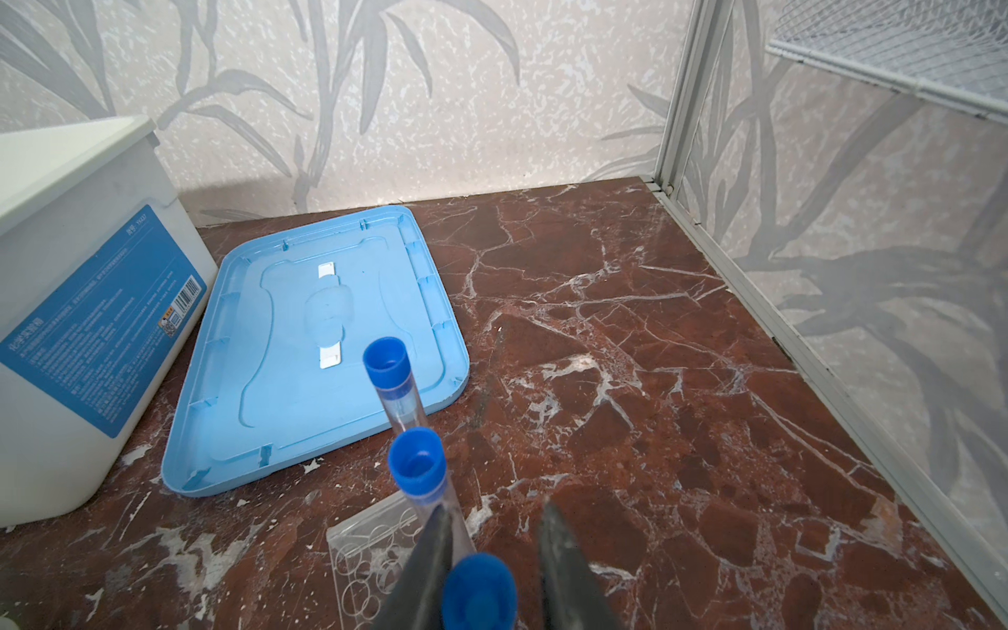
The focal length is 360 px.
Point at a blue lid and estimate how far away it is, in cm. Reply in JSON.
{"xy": [331, 285], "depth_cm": 41.7}
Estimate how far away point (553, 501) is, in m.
0.25
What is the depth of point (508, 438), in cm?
28.1
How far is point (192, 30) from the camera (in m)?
0.44
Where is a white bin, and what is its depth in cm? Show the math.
Position in the image: (106, 263)
Edges: (108, 119), (108, 470)
Size in the image = 470 - 119 = 351 px
Physical size: about 30.9 cm
Depth = focal length * physical size / size in the image = 360 * 30.9 / 351 = 31.7 cm
